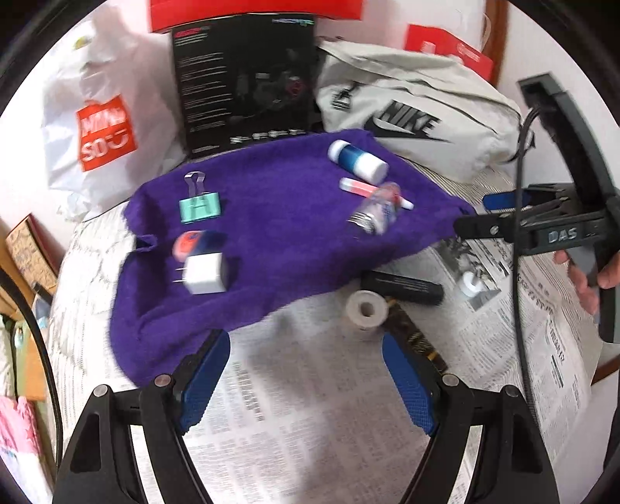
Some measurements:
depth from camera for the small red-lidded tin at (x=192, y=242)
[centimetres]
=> It's 19.7cm away.
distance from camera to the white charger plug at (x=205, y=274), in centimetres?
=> Approximately 17.2cm.
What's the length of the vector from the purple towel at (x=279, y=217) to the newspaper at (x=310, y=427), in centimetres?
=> Around 19.7cm, point to point.
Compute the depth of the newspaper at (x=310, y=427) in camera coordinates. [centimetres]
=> Around 13.6cm.
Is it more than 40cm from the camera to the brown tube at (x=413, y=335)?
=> No
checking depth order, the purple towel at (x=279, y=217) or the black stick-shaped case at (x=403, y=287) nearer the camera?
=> Pretty sure it's the black stick-shaped case.
